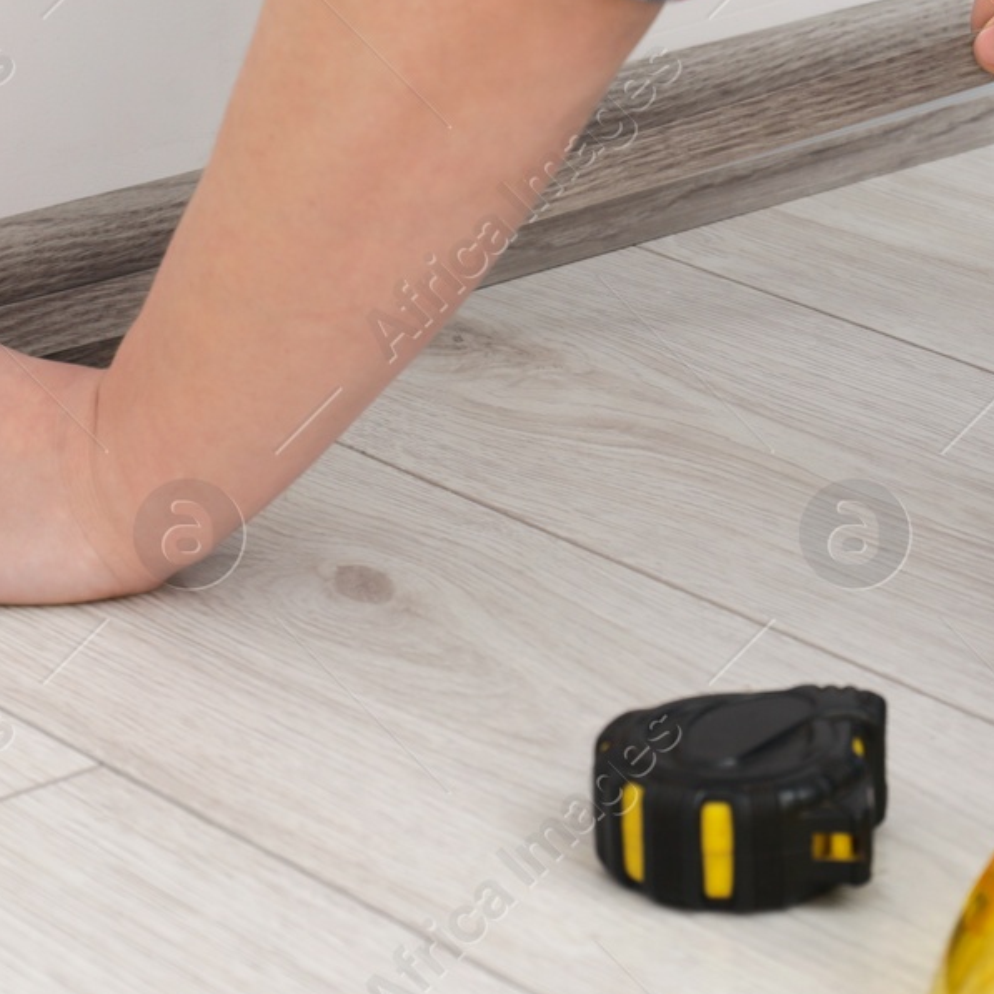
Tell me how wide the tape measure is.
8.0 centimeters
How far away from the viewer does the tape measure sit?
99.6 centimeters
